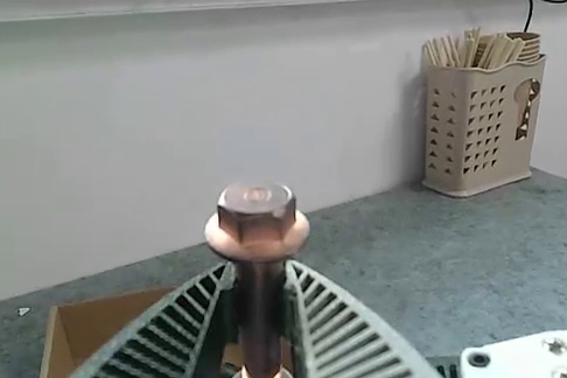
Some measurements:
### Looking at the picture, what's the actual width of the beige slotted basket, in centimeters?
13.4 centimeters.

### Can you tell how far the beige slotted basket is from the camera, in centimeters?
59.1 centimeters.

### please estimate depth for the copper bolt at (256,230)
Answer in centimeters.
10.4 centimeters.

